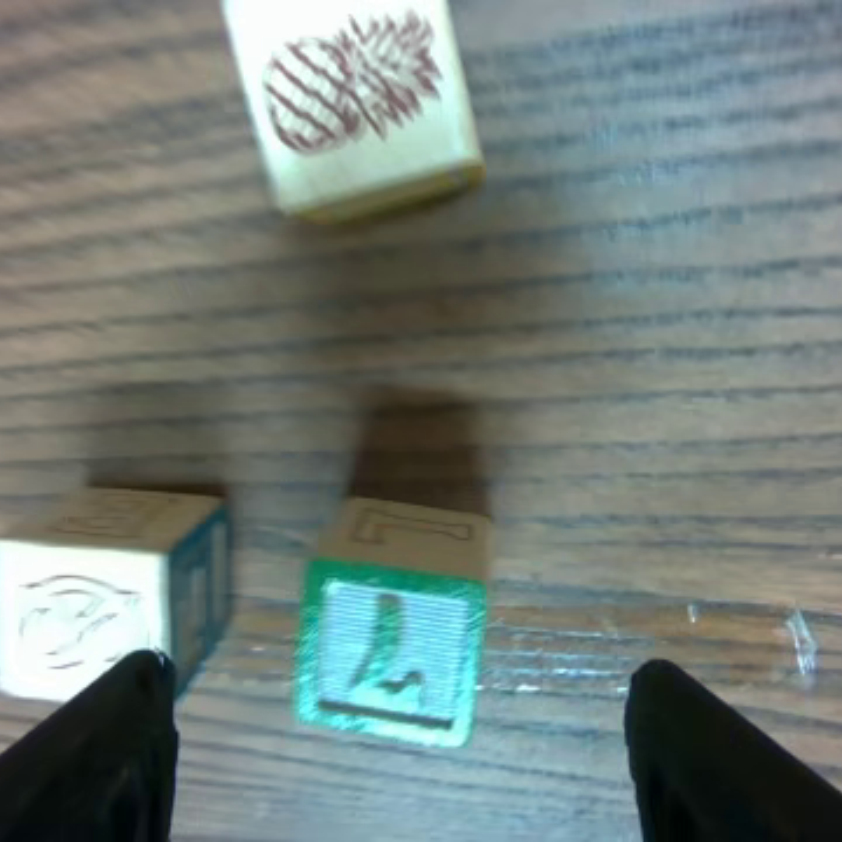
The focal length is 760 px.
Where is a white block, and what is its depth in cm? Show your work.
Pixel: (349, 61)
Edge pixels: (252, 118), (462, 69)
Apparent size = sqrt((462 - 252)**2 + (118 - 69)**2) = 216 px
True size ~ 3.0 cm
Depth = focal length * true size / apparent size = 760 * 3.0 / 216 = 10.6 cm
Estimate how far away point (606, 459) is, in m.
0.141
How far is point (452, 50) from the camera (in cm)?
10.2
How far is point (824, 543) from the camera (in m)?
0.140
